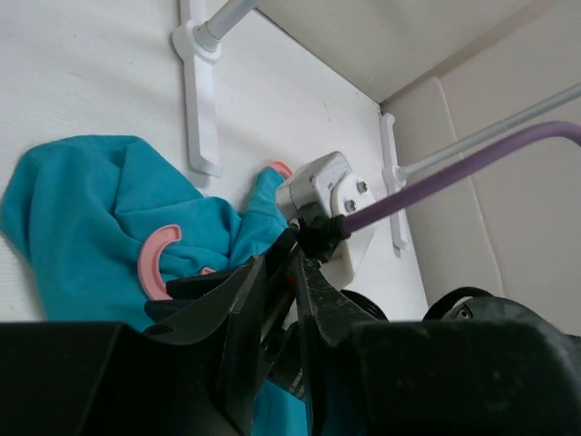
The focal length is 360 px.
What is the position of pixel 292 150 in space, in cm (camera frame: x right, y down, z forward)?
(0.0, -11.5, 56.3)

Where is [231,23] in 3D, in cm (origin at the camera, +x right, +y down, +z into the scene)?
(-7.3, -23.5, 41.4)

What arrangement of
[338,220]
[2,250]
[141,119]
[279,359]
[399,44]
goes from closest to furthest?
[338,220] < [279,359] < [2,250] < [141,119] < [399,44]

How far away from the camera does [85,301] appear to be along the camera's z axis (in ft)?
0.851

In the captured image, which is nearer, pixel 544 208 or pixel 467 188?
pixel 544 208

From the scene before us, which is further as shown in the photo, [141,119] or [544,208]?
[544,208]

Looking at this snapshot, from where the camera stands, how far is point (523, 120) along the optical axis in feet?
2.068

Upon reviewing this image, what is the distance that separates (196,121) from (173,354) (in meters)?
0.394

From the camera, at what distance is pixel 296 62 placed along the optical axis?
0.662m

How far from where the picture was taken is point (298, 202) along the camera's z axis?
146mm

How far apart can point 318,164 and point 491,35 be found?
0.883m

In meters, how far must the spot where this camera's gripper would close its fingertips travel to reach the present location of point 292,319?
0.039

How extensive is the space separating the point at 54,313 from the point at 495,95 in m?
0.900

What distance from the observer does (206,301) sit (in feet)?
0.308

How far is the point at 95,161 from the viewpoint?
294 millimetres

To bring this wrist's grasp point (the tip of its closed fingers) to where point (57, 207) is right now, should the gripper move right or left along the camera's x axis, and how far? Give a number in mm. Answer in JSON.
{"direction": "left", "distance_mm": 170}

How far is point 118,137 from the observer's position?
0.338m

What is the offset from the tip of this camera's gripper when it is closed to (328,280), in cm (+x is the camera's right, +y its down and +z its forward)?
(2.1, 0.9, 0.5)

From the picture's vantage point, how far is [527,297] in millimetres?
702

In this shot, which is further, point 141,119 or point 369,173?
point 369,173

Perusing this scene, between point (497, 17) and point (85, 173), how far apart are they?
883 millimetres

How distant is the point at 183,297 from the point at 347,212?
0.147 m

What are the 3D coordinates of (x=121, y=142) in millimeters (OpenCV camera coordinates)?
(-165, -77, 338)

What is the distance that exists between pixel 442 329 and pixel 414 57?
93.6cm

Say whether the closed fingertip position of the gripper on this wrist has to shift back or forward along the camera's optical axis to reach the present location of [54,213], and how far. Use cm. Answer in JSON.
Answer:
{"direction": "forward", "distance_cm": 11.1}

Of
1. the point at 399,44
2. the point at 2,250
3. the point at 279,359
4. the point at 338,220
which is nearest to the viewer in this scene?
the point at 338,220

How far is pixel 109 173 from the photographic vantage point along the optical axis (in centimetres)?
30.1
